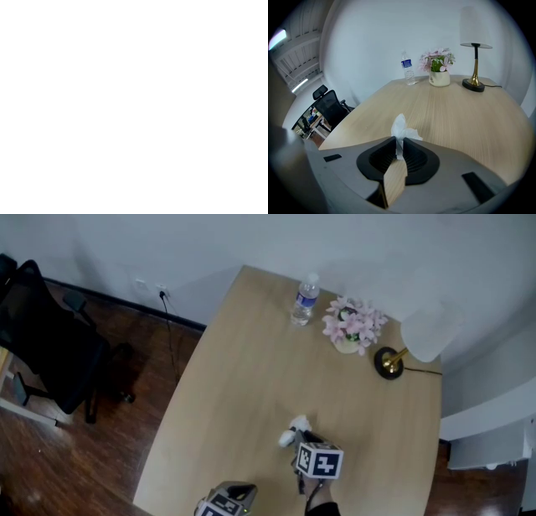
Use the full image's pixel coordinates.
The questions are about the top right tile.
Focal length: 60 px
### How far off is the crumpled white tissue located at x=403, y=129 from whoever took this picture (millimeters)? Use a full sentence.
In this image, the depth of the crumpled white tissue located at x=403, y=129 is roughly 110 millimeters.

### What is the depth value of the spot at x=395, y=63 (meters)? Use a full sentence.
The spot at x=395, y=63 lies at roughly 0.544 meters from the camera.

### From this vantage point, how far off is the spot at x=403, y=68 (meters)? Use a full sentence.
The estimated depth of the spot at x=403, y=68 from the camera is 0.364 meters.

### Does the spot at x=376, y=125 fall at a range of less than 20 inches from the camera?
Yes.

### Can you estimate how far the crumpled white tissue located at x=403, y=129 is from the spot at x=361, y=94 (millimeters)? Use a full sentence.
The crumpled white tissue located at x=403, y=129 lies at a distance from the spot at x=361, y=94 of about 1248 millimeters.

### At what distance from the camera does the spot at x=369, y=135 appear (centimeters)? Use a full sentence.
The spot at x=369, y=135 has a depth from the camera of 17.9 centimeters.

